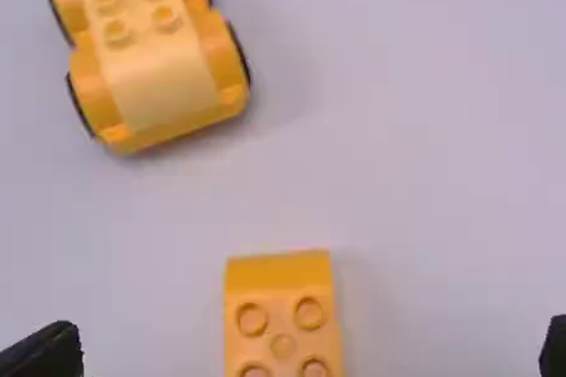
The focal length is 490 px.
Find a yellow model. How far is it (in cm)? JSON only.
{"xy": [159, 73], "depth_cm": 15.7}
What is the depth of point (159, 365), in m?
0.148
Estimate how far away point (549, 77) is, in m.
0.199
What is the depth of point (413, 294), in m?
0.158
